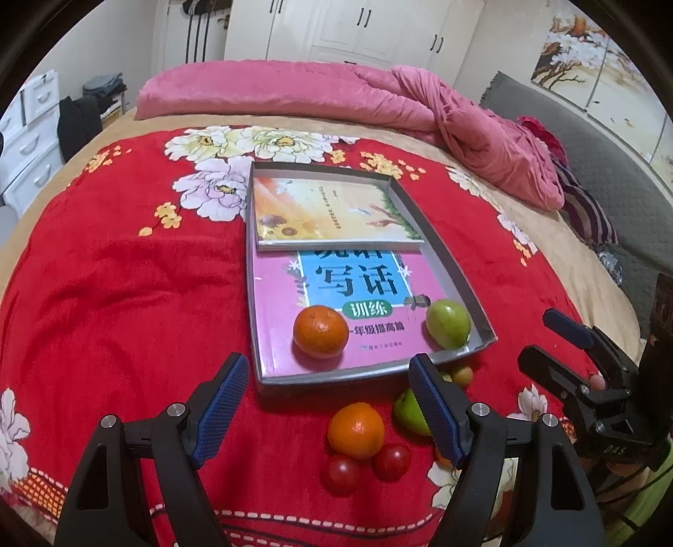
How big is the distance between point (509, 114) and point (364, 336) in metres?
2.126

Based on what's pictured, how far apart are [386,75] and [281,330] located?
115.9cm

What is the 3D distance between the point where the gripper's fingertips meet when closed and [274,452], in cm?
8.9

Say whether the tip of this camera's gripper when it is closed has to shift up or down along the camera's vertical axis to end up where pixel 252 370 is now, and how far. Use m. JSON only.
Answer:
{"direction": "down", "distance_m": 0.027}

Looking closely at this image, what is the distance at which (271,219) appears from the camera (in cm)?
27.5

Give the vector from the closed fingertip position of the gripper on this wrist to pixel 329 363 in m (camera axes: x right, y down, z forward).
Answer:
(-0.001, 0.025, 0.069)

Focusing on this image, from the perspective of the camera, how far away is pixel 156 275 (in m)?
0.210

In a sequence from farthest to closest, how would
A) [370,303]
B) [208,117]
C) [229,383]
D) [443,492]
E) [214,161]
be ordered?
1. [208,117]
2. [214,161]
3. [370,303]
4. [443,492]
5. [229,383]

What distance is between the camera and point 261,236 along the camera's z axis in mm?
252

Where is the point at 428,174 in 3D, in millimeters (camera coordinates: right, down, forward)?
(196, -228, 460)

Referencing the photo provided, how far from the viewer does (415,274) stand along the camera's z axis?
11.44 inches

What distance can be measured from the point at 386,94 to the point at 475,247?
1.986ft

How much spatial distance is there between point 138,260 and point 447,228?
0.411 meters

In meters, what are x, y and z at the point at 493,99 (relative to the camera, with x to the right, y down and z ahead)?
(1.305, -1.513, 1.359)

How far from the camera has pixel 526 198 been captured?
24.45 inches

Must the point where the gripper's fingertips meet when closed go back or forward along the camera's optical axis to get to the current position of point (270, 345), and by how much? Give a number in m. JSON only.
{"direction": "forward", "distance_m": 0.067}

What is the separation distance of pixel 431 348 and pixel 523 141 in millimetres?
974

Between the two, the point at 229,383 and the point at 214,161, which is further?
the point at 214,161

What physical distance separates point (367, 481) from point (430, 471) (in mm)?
57

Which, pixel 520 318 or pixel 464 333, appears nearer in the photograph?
pixel 464 333

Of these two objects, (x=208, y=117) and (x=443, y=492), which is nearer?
(x=443, y=492)

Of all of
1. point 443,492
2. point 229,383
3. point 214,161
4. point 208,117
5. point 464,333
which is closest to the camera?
point 229,383

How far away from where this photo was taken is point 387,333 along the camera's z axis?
229 mm

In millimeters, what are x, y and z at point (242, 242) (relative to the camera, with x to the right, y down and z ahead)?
(-91, -47, 255)

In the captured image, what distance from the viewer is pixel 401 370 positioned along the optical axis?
17.8cm

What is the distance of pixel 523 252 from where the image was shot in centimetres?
38.1

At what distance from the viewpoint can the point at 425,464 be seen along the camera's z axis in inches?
6.56
